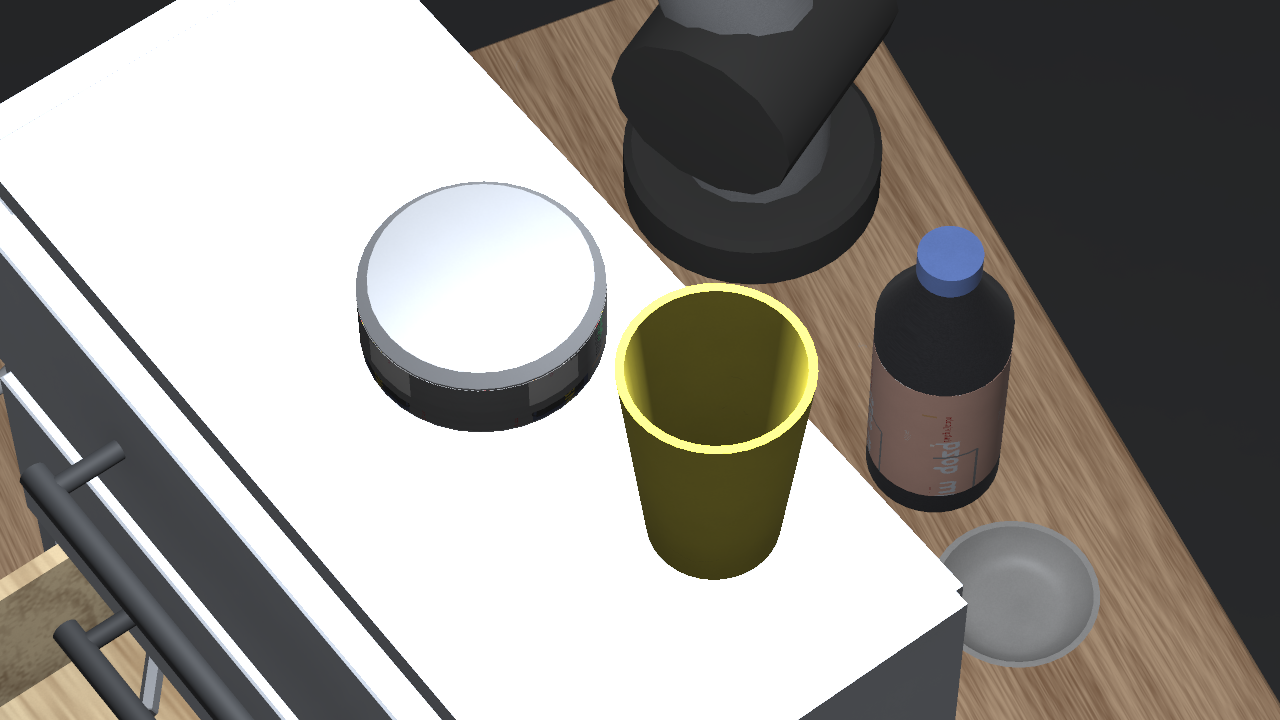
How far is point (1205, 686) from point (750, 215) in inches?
12.62

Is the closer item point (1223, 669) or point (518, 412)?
point (518, 412)

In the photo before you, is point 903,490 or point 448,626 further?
point 903,490

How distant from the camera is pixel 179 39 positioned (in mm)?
1711

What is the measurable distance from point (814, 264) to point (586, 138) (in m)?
0.140

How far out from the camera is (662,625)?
1.578 meters

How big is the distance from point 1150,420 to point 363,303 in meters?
1.839

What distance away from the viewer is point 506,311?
1.604 meters

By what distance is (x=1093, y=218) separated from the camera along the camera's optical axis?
11.434ft

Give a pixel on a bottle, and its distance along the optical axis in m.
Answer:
(939, 376), 2.161 m

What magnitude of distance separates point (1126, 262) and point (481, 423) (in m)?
1.901

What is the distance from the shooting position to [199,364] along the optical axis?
1635mm

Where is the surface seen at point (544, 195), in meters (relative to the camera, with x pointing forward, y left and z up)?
(1.634, 0.033, 0.056)

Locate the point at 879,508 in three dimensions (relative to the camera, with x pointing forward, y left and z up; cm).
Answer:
(160.2, -8.0, -5.0)

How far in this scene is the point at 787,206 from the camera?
231.4 centimetres

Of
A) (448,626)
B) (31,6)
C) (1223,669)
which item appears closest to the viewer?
(448,626)

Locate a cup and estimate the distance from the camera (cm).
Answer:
(715,396), 157.8 cm

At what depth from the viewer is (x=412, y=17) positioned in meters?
1.716

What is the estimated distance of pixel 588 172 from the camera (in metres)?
2.368
